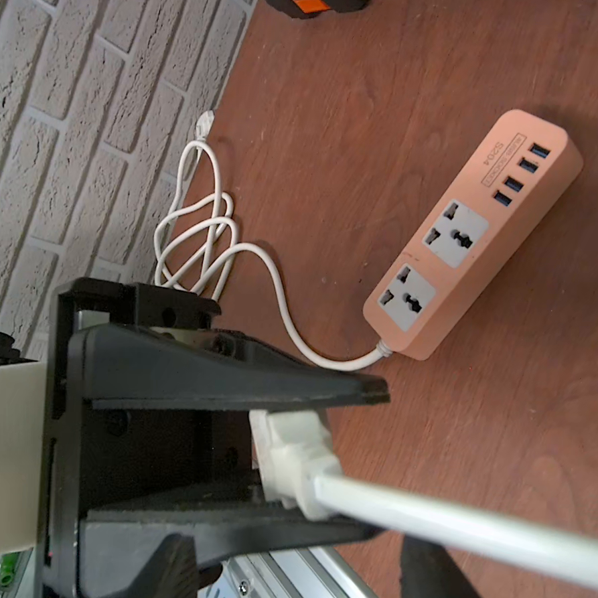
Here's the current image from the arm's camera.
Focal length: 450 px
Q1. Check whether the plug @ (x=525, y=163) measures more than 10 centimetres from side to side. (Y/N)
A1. N.

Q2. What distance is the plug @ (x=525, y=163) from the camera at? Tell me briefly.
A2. The distance from the camera to the plug @ (x=525, y=163) is 27.0 centimetres.

